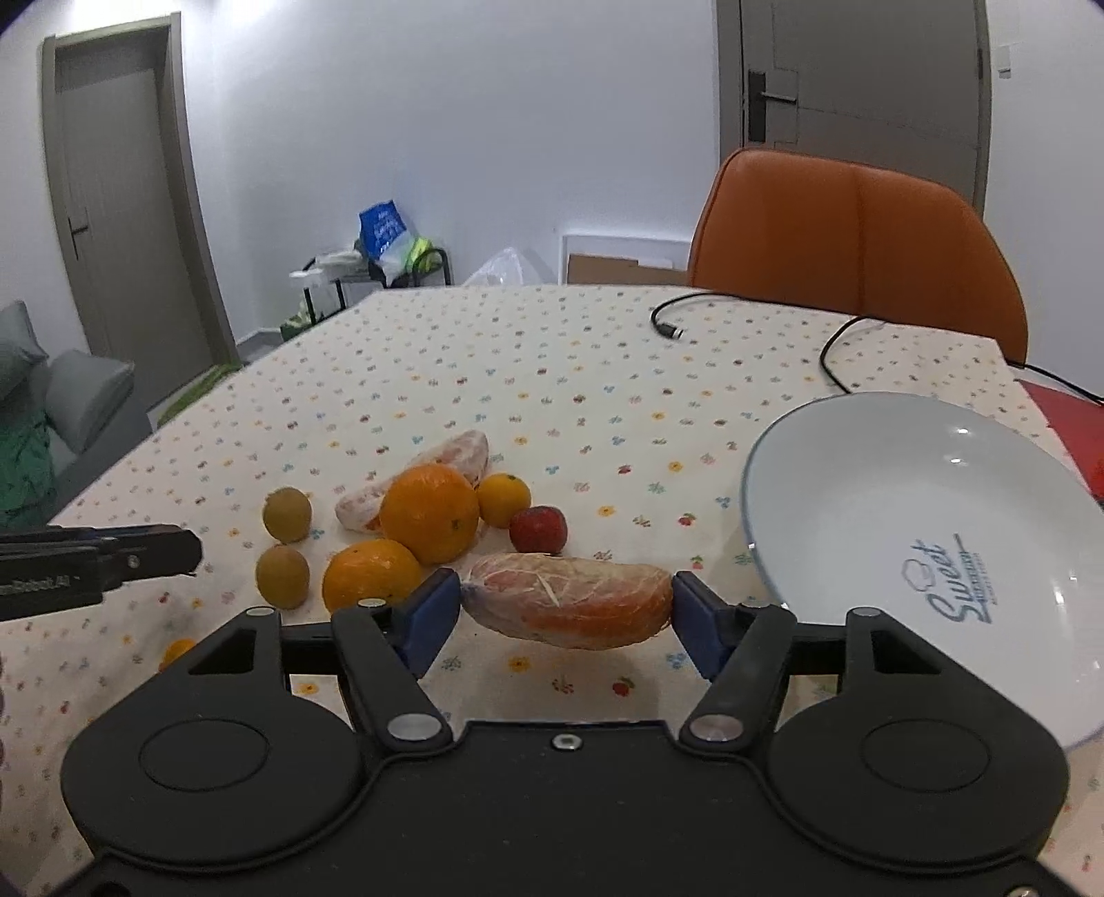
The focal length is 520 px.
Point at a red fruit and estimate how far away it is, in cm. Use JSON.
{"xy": [539, 530], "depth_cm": 20.8}
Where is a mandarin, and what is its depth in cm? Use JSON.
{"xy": [504, 499], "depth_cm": 22.3}
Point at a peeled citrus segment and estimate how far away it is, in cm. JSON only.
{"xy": [570, 601], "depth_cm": 12.7}
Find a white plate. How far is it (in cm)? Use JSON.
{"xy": [898, 484], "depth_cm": 22.6}
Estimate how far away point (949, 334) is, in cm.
40.0
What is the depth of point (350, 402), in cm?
34.7
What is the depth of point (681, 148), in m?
1.38
